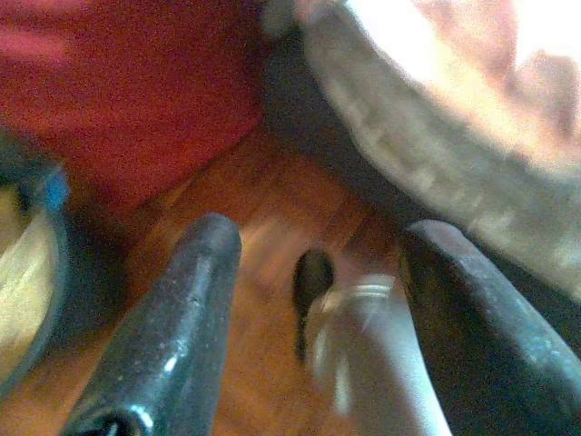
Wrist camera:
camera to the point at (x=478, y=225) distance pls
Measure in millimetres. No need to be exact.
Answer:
488 millimetres
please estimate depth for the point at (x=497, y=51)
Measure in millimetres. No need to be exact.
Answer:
282 millimetres
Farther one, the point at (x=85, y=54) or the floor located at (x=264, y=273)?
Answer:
The floor located at (x=264, y=273)
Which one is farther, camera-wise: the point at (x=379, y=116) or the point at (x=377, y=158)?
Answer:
The point at (x=377, y=158)
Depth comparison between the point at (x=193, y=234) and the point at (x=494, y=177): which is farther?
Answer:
The point at (x=494, y=177)
